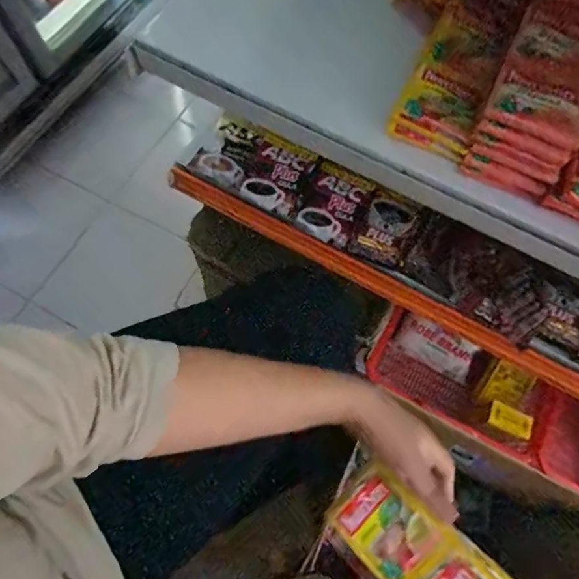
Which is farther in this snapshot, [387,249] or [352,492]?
[387,249]

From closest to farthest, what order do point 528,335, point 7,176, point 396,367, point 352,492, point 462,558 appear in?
point 462,558, point 352,492, point 528,335, point 396,367, point 7,176

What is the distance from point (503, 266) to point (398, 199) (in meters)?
0.151

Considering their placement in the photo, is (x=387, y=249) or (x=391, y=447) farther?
(x=387, y=249)

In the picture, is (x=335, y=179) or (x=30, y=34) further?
(x=30, y=34)

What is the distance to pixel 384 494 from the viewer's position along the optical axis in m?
0.396

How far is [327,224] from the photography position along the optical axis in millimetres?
573

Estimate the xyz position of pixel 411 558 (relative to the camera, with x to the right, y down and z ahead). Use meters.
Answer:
(0.105, 0.230, 0.379)

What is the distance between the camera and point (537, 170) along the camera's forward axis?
1.206ft

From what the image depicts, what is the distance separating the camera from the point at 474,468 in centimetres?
62.7

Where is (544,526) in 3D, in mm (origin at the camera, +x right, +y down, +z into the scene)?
(336, 312, 581)

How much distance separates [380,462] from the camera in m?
0.406

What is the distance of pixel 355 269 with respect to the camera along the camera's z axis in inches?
22.74

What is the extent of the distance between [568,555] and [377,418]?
390 mm

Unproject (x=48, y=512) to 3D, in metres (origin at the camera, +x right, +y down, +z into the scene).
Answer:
(-0.158, 0.147, 0.292)

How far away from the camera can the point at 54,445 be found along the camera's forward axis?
0.278m

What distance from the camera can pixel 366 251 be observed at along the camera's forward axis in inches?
22.30

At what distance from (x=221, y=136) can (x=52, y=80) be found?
0.643 m

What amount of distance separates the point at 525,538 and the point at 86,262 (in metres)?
1.025

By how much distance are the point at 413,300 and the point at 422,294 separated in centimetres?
1.4

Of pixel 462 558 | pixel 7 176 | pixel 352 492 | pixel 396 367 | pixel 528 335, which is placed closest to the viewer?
pixel 462 558

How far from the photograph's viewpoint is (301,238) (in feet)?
1.891

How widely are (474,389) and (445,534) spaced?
0.455 metres
